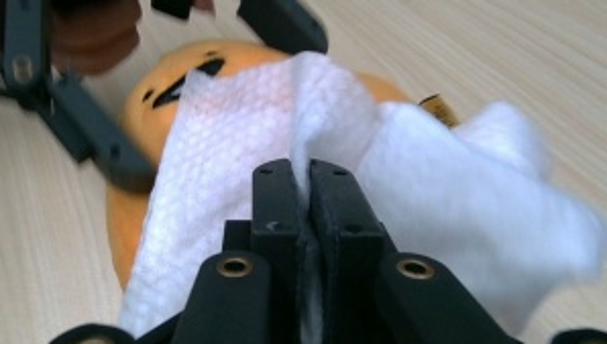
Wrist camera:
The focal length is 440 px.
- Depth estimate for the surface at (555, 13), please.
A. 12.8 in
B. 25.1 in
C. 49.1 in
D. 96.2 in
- A. 12.8 in
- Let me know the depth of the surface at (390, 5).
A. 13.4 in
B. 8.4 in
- A. 13.4 in
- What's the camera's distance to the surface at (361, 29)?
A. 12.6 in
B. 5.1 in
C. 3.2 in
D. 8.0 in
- A. 12.6 in
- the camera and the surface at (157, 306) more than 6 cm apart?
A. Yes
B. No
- A. Yes
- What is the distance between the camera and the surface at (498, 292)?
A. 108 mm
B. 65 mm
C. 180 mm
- A. 108 mm
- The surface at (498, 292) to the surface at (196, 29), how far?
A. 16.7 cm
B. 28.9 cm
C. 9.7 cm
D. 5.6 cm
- B. 28.9 cm
